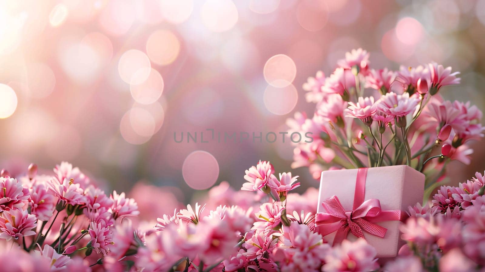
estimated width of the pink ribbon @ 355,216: 7.8cm
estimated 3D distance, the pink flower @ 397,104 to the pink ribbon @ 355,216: 10.5cm
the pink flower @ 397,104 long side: 3.7cm
